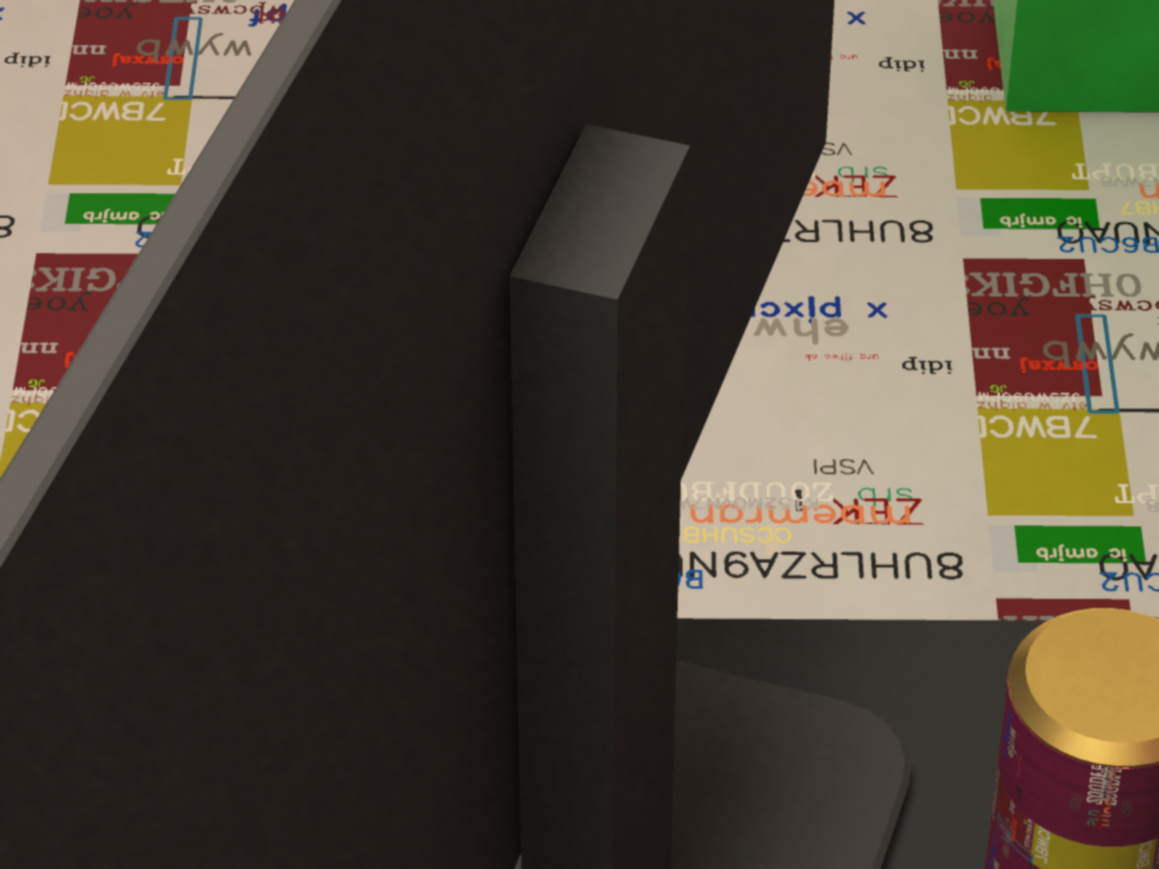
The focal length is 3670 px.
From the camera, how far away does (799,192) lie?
3.736 ft

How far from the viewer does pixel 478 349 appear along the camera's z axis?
2.642 feet

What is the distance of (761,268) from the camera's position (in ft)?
3.629

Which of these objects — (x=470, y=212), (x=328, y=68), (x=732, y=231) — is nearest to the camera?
(x=328, y=68)

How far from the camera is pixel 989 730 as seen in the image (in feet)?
3.562

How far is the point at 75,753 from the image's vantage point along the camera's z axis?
610 millimetres

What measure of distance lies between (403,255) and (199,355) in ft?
0.368

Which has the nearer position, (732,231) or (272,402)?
(272,402)

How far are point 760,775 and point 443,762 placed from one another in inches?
8.70

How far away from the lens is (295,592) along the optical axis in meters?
0.711

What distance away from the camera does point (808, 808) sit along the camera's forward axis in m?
1.052

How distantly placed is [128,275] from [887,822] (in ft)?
1.612

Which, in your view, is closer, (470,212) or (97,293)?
(470,212)

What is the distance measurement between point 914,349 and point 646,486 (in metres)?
1.417

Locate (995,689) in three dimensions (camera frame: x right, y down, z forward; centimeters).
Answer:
(12.4, 7.6, 109.7)

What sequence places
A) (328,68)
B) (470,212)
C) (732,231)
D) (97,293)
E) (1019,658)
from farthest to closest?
1. (97,293)
2. (732,231)
3. (1019,658)
4. (470,212)
5. (328,68)

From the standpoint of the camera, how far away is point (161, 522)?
627 mm

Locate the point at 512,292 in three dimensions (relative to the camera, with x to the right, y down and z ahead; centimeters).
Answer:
(-1.5, -3.2, 81.4)

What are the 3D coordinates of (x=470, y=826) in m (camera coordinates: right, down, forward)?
(-0.027, 0.096, 0.898)

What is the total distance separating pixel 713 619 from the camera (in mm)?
1118

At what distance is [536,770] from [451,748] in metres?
0.069

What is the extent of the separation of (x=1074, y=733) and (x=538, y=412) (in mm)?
169
